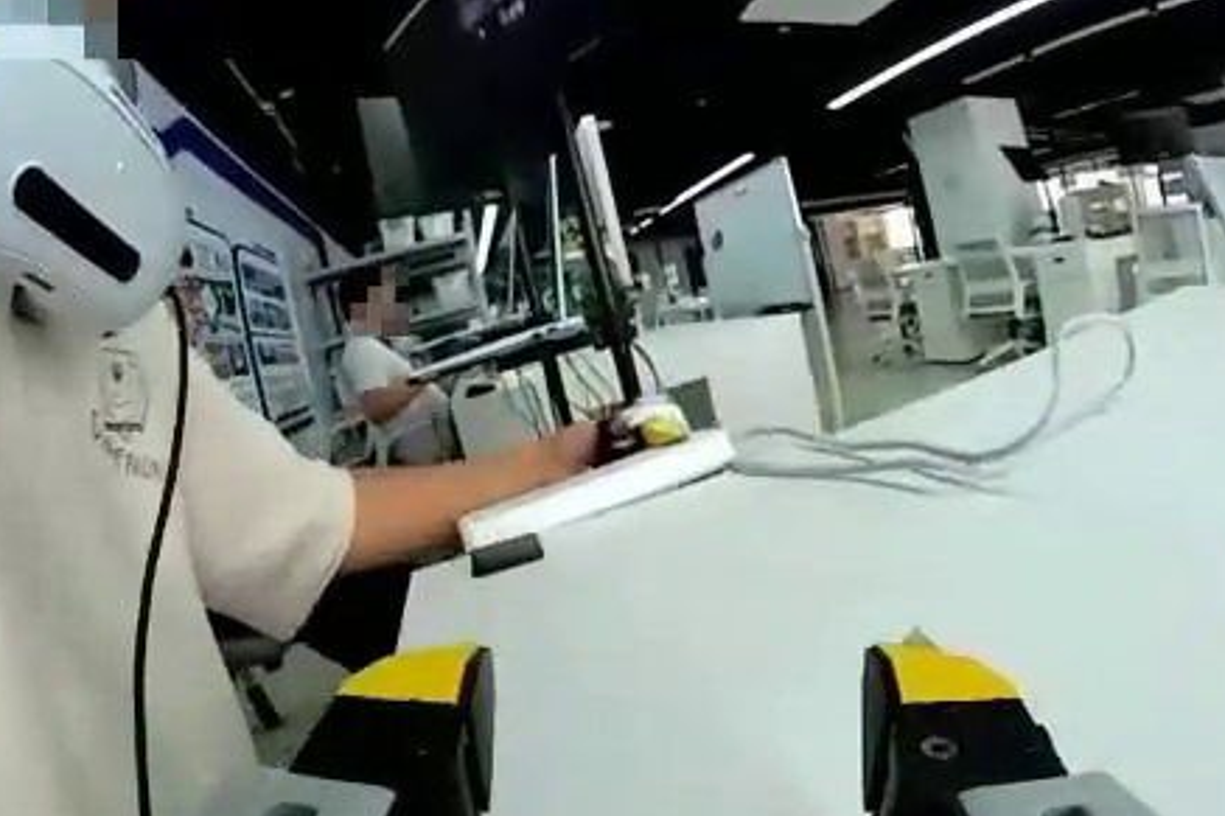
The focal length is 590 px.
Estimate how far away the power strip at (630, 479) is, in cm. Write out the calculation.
Actual span ≈ 22.0 cm
Edge pixels: (464, 537), (729, 445)
Span in pixels = √((729 − 464)² + (537 − 445)²) = 281 px
Depth = focal length × actual span ÷ span in pixels = 590 × 22.0 ÷ 281 = 46.2 cm
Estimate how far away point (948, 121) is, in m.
5.247
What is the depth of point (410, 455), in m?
2.015
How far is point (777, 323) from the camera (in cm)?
200.7
